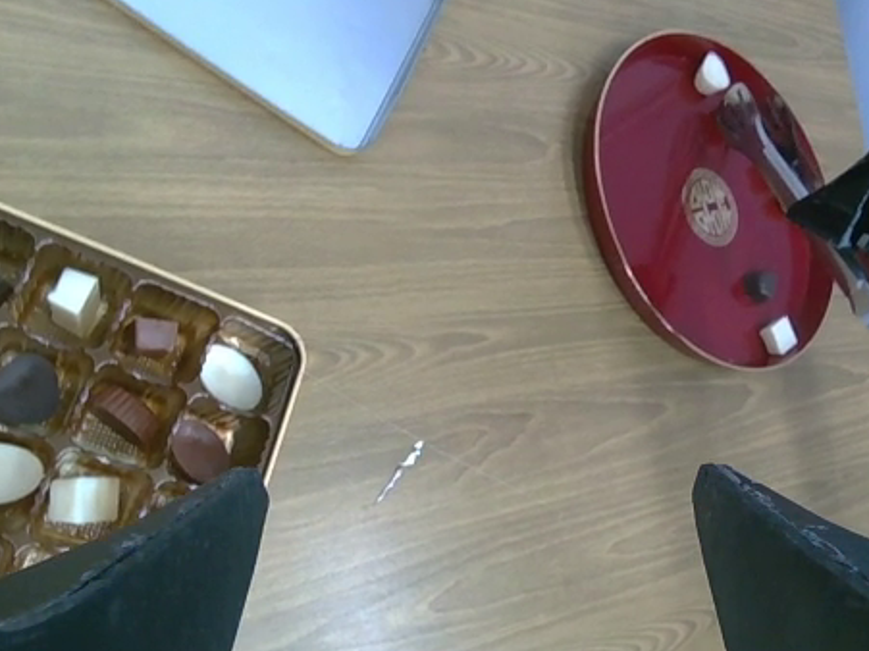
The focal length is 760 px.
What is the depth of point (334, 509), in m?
0.445
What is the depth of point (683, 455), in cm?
60.7
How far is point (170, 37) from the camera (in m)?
0.430
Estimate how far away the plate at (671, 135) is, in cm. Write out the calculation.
Physical size ≈ 29.3 cm
Edge pixels: (646, 39), (748, 368)
Apparent size = √((748 − 646)² + (368 − 39)²) = 344 px
Depth = focal length × physical size / apparent size = 760 × 29.3 / 344 = 64.7 cm
